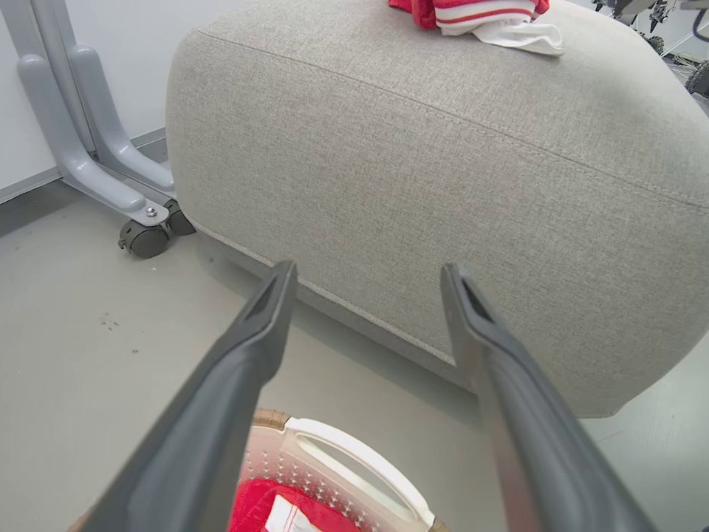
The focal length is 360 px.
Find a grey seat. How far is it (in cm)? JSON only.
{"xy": [461, 170], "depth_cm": 26.0}
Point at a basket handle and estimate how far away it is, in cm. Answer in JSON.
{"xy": [358, 458], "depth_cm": 23.0}
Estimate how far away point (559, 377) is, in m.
0.302
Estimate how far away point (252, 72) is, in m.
0.308
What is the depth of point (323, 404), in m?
0.417
